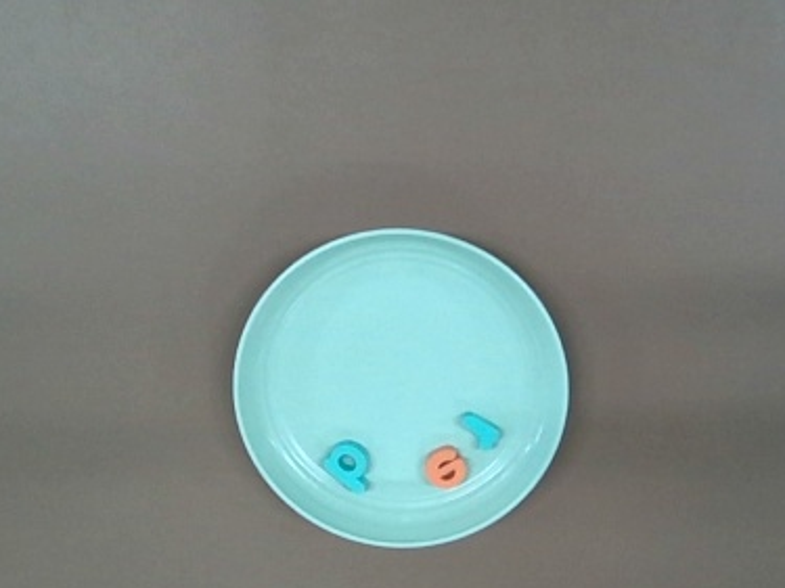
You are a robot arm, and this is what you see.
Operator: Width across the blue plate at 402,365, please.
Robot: 0.20 m
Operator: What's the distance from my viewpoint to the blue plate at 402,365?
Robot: 0.50 m
